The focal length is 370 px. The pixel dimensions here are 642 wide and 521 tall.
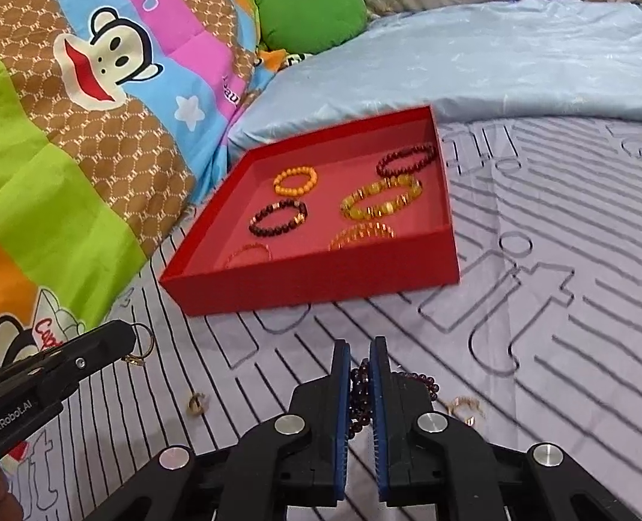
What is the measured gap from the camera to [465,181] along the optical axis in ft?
1.092

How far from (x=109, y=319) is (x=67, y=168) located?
20.2 centimetres

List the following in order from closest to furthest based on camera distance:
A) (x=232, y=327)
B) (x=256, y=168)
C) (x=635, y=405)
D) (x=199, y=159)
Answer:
(x=635, y=405), (x=232, y=327), (x=256, y=168), (x=199, y=159)

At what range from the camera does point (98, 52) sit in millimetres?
441

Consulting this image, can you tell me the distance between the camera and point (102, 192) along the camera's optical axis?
43.9 cm

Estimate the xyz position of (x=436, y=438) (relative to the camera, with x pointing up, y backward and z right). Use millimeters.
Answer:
(-39, -72, 24)

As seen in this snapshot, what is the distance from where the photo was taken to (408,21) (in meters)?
0.920

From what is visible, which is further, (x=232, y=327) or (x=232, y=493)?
(x=232, y=327)

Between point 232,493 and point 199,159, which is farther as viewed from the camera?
point 199,159

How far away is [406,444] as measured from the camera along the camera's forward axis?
2.93 inches

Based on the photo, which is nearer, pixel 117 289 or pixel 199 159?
pixel 117 289

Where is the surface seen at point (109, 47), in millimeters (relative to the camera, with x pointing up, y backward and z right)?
(338, -456, -351)

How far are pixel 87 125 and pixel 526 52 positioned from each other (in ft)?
2.275

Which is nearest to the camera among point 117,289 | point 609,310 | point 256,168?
point 609,310

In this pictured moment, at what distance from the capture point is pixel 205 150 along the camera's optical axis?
0.569 metres

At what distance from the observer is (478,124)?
404 millimetres

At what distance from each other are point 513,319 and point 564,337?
0.036 metres

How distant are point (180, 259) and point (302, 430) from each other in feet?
0.933

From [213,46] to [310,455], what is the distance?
74.5cm

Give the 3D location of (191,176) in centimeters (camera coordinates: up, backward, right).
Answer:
(12.6, -53.6, -20.0)

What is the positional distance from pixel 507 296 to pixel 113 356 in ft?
0.780

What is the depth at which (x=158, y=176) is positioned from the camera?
0.478 metres

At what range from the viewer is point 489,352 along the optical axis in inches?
7.86
